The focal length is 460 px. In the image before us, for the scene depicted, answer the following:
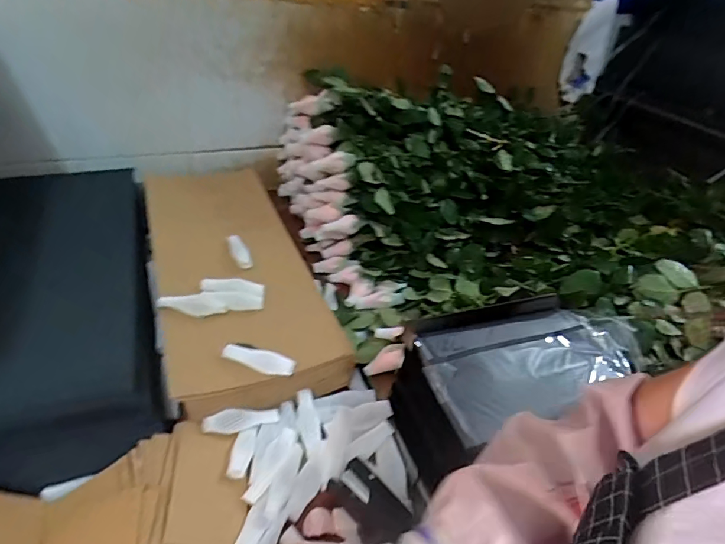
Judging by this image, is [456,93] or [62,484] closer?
[62,484]

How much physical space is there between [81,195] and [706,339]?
94.4 centimetres

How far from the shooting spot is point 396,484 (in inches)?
21.04

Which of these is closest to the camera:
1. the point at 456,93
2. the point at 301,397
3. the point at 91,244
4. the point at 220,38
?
the point at 301,397

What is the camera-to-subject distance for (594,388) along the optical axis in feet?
1.150

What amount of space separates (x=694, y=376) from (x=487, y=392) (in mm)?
195

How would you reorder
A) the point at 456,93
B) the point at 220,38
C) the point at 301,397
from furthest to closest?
the point at 456,93
the point at 220,38
the point at 301,397

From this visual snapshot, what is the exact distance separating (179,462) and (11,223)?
449 mm

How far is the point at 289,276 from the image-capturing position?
0.692 meters

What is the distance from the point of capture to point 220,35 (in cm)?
81.4

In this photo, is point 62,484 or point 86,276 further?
point 86,276

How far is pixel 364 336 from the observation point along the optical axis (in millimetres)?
694

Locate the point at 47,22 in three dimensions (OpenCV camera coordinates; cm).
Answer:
(-48.6, -38.4, 71.4)

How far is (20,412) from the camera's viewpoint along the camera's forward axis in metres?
0.454

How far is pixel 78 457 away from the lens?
1.573 ft

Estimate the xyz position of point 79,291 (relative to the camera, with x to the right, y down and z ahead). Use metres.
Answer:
(-0.361, 0.024, 0.590)

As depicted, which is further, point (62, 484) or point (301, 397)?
point (301, 397)

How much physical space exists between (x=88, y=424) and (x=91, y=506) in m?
0.079

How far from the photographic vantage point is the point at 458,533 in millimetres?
303

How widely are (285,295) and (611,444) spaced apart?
0.450 m

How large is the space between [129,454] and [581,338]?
51.5 cm

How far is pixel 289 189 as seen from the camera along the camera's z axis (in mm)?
930

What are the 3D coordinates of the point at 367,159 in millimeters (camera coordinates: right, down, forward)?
(10, -198, 814)
